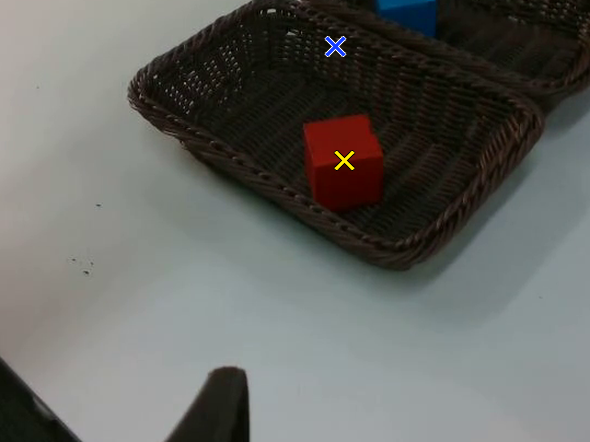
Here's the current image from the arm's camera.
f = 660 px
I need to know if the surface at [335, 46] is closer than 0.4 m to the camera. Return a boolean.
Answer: false
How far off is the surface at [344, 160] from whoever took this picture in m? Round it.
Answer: 0.48 m
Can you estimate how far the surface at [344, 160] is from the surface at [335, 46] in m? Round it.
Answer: 0.16 m
